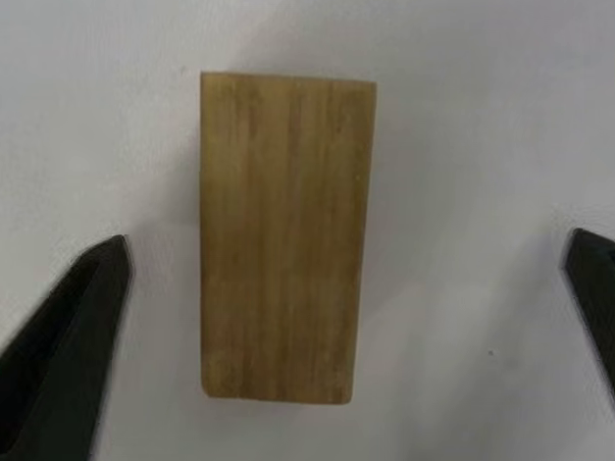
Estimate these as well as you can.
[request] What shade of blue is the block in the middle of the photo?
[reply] Brown
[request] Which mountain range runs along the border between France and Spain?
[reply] The Pyrenees run along the border between France and Spain.
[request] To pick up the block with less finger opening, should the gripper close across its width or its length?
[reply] Width
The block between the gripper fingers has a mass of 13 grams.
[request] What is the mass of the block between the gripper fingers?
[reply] 13 grams
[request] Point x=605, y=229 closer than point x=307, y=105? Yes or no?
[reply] No.
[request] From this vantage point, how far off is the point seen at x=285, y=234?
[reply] Approx. 11 cm.
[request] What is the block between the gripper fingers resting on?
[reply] A white surface
